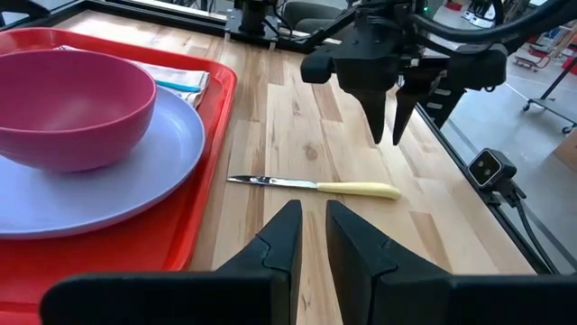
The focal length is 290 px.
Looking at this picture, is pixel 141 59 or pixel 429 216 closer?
pixel 429 216

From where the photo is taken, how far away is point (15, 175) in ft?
0.895

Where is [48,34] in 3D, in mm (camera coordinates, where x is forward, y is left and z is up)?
(481, 403, 217)

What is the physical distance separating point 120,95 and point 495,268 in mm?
461

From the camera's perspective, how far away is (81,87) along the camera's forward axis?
31.7cm

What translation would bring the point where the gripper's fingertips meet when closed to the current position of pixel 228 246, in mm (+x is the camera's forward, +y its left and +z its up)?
(162, 68, -57)

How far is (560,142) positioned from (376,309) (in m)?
3.981

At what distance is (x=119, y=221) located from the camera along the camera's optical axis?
0.239 m

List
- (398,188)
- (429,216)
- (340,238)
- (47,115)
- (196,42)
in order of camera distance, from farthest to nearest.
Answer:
(196,42)
(398,188)
(429,216)
(47,115)
(340,238)

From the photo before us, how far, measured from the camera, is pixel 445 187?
0.423 metres

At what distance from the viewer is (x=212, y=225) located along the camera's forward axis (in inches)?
11.30

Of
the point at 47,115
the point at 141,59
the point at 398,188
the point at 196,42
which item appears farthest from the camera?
the point at 196,42

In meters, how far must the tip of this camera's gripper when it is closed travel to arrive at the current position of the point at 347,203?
0.251

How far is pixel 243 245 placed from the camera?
27.8cm

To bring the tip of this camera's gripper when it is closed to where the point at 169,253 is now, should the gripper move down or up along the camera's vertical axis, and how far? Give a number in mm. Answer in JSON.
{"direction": "down", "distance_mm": 57}

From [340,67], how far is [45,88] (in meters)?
0.300

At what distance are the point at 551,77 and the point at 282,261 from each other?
5.579 m

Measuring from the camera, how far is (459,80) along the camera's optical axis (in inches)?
9.51

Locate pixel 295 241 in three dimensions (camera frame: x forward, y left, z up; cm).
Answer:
(7.4, -0.1, -1.9)

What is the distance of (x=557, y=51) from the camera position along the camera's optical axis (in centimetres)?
415.2

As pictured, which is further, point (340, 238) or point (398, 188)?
point (398, 188)

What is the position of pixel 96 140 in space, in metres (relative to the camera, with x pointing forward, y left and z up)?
(0.238, 0.159, 0.020)

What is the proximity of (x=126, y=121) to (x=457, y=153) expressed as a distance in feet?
1.655

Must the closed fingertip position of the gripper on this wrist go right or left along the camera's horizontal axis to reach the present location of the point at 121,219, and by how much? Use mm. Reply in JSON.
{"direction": "left", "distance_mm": 149}

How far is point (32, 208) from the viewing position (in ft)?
0.823

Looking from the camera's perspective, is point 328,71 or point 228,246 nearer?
point 228,246

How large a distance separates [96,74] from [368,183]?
13.36 inches
